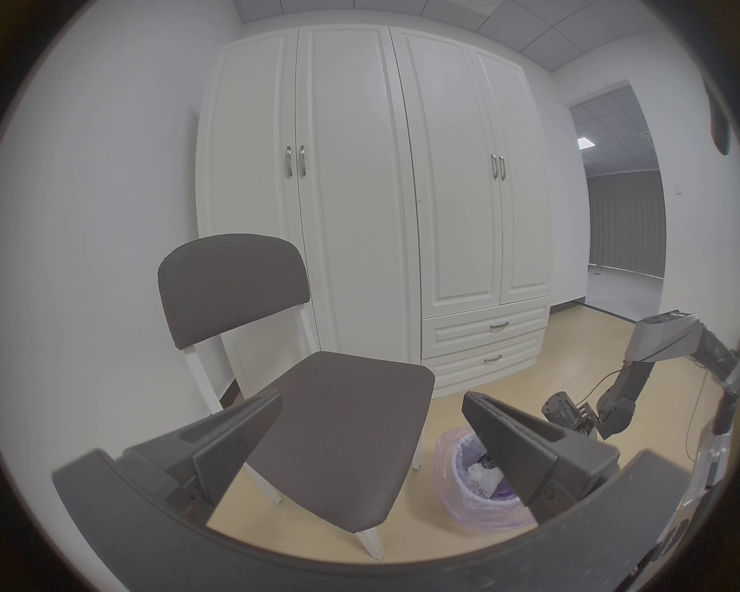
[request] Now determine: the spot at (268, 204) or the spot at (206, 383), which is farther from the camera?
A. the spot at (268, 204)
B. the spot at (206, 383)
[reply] A
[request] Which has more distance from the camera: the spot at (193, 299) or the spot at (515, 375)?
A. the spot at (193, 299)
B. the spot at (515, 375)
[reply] B
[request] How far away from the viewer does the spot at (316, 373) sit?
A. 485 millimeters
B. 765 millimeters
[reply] A
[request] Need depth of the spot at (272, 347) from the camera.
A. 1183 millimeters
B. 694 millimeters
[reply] B
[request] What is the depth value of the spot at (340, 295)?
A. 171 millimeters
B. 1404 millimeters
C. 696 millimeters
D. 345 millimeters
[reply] C
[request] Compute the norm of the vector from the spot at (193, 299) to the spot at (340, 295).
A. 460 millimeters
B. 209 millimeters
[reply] A
